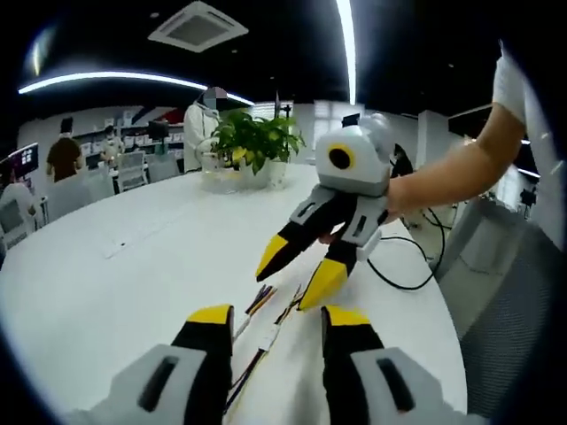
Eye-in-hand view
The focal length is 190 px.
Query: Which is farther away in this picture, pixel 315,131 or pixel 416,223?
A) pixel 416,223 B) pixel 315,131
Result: B)
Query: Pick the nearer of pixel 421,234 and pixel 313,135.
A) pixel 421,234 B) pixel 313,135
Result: A)
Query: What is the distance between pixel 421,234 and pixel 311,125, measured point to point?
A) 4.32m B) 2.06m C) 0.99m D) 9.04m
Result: A)
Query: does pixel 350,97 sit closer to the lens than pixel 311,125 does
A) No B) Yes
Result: B)
